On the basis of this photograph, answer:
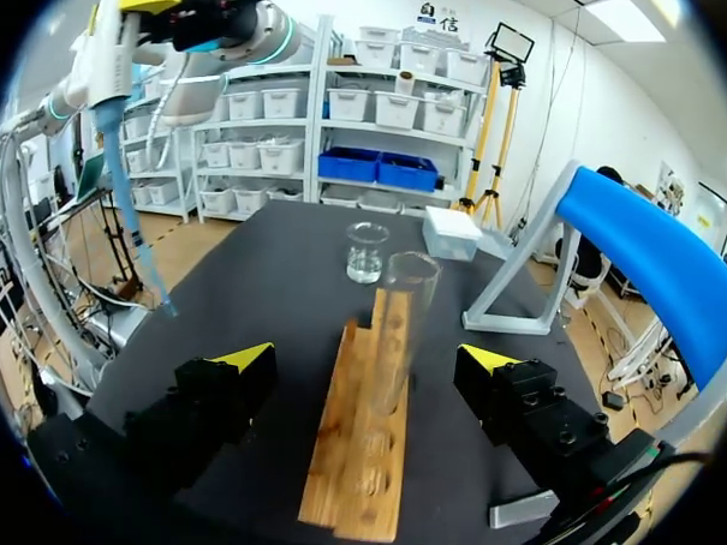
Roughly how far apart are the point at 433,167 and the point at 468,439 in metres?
1.921

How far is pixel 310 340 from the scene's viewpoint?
1.026 ft

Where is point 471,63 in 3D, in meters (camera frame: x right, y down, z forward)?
(0.716, -1.379, 1.131)

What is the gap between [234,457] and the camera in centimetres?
17.2

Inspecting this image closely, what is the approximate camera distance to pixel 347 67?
1.272 metres

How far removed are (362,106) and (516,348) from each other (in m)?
1.719

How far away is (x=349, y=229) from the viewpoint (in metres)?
0.396

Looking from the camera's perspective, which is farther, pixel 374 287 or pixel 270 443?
pixel 374 287

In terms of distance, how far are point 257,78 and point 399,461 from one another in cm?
264.6

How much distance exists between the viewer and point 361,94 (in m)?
1.400

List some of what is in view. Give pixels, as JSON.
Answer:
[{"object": "tube", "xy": [407, 304]}]

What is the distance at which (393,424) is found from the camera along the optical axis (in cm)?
15.3

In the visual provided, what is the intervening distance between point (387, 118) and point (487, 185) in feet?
3.976

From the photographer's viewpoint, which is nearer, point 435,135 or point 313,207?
point 313,207

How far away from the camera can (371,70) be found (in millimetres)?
1273

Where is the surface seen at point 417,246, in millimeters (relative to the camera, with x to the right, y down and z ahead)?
(117, -56, 541)

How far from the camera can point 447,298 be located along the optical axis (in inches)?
16.02
